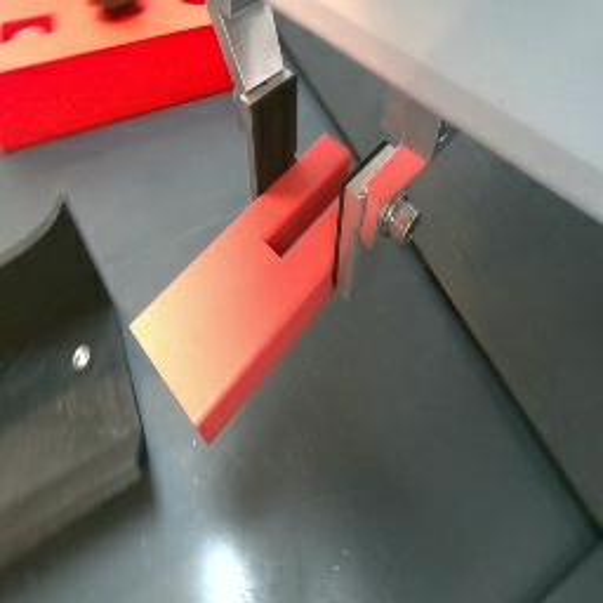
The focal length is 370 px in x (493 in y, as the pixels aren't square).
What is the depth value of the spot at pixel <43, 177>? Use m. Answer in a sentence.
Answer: From the viewpoint of this photo, the spot at pixel <43, 177> is 0.295 meters away.
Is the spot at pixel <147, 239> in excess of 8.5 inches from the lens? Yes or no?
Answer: yes
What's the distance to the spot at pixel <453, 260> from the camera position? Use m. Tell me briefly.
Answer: The depth of the spot at pixel <453, 260> is 0.251 meters.
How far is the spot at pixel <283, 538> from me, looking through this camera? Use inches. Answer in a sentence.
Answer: The spot at pixel <283, 538> lies at roughly 7.5 inches from the camera.
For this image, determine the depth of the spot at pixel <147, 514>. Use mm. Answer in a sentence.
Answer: The z-distance from the camera to the spot at pixel <147, 514> is 192 millimeters.
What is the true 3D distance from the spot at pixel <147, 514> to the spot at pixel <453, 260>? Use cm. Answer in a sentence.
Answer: The distance of the spot at pixel <147, 514> from the spot at pixel <453, 260> is about 22.2 centimeters.
